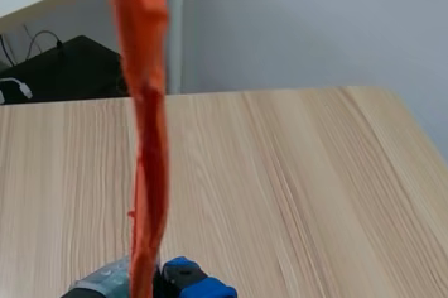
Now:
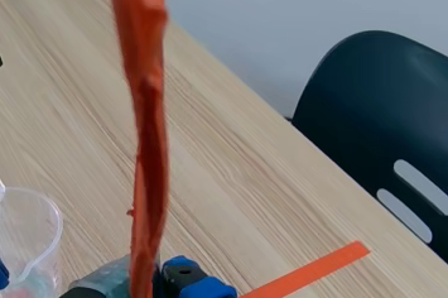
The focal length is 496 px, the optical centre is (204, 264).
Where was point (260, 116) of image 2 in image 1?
out of view
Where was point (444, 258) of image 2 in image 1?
out of view
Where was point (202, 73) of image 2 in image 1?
out of view
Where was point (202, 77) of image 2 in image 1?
out of view
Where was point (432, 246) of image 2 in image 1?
out of view
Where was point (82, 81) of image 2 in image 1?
[317, 230]
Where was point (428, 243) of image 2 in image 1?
out of view
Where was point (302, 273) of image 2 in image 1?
out of view
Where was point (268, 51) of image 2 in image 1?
out of view
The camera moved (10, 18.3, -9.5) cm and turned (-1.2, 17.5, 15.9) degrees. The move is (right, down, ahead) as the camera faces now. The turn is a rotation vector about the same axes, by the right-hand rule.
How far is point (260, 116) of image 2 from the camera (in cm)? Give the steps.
Match in image 1: out of view, so can't triangulate
Depth ≈ 63.5 cm
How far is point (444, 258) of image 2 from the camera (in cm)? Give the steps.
Match in image 1: out of view, so can't triangulate
Depth ≈ 66.2 cm
